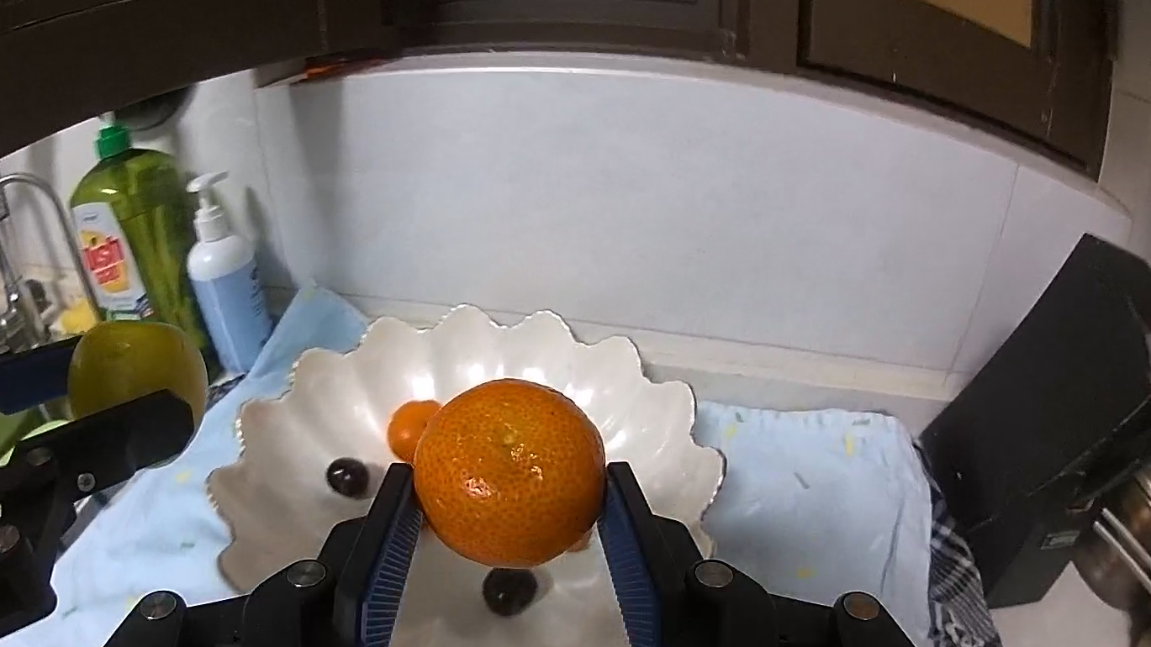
To bring the large orange seen at (510, 472) toward the green fruit seen at (136, 367), should the gripper drag it leftward in the image? -> yes
After mirroring the image top-to-bottom, is the green fruit seen at (136, 367) on the right or left side? -> left
